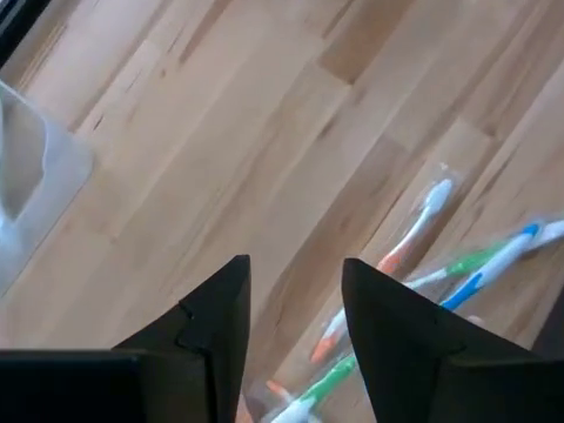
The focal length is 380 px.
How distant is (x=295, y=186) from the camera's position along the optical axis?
329mm

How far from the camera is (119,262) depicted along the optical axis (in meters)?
0.33

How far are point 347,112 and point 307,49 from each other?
0.217ft

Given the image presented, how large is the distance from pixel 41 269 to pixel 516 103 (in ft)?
1.43

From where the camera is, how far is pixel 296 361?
1.044ft

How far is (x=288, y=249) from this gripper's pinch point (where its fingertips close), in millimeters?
216

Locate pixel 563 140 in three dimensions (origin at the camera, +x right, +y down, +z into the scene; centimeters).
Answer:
(23.6, -6.0, 33.0)

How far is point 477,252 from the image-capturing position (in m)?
0.32

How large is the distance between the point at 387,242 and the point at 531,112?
0.545 feet

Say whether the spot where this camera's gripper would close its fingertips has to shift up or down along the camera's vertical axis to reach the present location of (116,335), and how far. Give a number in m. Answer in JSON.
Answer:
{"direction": "down", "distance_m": 0.088}

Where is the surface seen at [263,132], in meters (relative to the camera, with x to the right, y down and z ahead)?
(-0.016, -0.069, 0.333)

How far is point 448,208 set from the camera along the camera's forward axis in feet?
1.07

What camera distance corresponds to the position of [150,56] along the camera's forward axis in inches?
13.29

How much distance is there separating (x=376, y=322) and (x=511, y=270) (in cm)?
29.6

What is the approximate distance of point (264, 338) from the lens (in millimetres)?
320

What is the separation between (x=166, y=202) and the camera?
0.33 m

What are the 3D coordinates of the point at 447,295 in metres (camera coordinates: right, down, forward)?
(0.136, 0.070, 0.320)

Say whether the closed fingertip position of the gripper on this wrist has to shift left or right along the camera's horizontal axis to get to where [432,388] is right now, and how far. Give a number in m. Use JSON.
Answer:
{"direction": "right", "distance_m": 0.020}

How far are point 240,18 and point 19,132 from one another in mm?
225

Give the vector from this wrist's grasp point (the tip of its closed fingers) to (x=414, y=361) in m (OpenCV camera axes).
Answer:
(0.018, 0.006, -0.043)

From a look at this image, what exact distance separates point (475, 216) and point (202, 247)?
0.762ft

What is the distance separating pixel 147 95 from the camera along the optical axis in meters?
0.34
